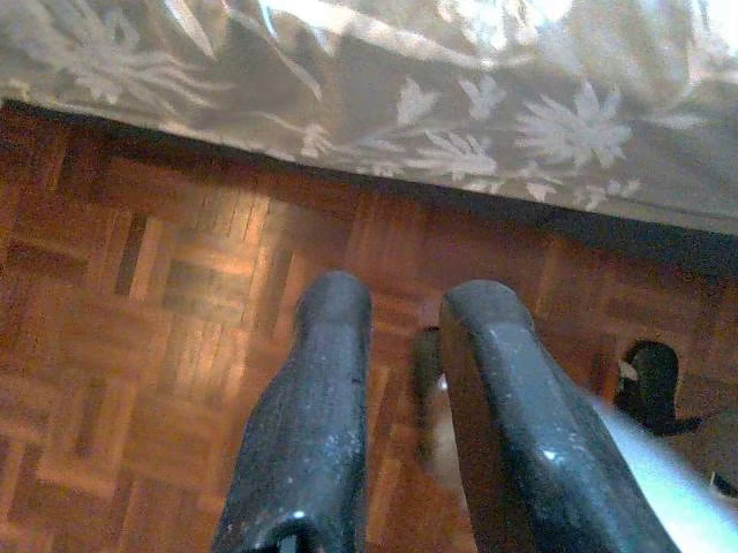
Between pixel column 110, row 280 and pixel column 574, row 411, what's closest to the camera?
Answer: pixel column 574, row 411
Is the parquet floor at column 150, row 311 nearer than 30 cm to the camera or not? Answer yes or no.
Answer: no
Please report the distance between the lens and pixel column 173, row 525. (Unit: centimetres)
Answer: 71.1
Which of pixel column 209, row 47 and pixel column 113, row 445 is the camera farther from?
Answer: pixel column 113, row 445
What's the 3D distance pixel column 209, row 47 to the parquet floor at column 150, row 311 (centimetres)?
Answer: 50.3
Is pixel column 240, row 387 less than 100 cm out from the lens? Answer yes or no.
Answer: yes
